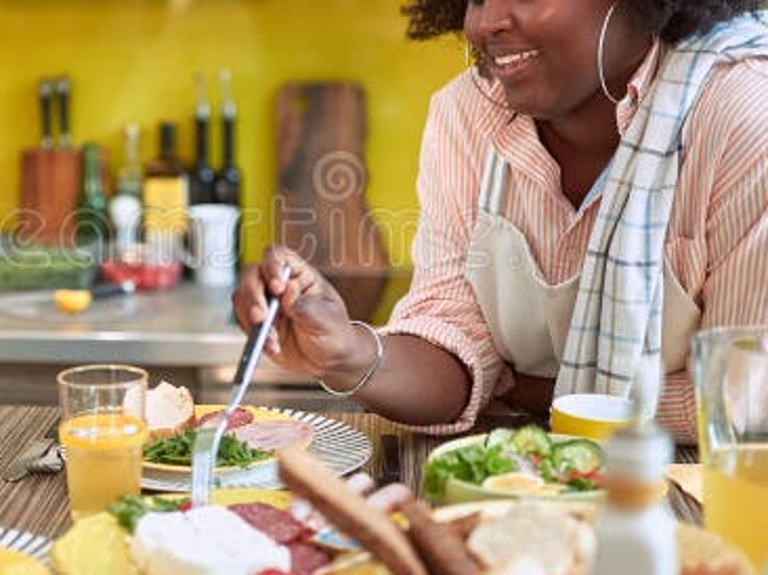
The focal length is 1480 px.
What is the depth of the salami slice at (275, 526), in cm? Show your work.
Edges: (239, 504), (301, 541)
True span ≈ 6.0 cm
Span in the image = √((301 - 239)² + (541 - 504)²) = 72 px
Distance = focal length × true span / span in the image = 1480 × 6.0 / 72 = 123.3 cm
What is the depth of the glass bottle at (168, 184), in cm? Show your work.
Edges: (165, 120), (165, 262)
True span ≈ 33.4 cm
Span in the image = 262 - 120 = 142 px
Distance = focal length × true span / span in the image = 1480 × 33.4 / 142 = 348.1 cm
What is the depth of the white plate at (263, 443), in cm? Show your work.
Edges: (145, 450), (372, 444)
True span ≈ 23.3 cm
Span in the image = √((372 - 145)² + (450 - 444)²) = 227 px
Distance = focal length × true span / span in the image = 1480 × 23.3 / 227 = 151.9 cm
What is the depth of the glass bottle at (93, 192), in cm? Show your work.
Edges: (93, 143), (97, 255)
True span ≈ 26.8 cm
Span in the image = √((97 - 93)² + (255 - 143)²) = 112 px
Distance = focal length × true span / span in the image = 1480 × 26.8 / 112 = 354.1 cm
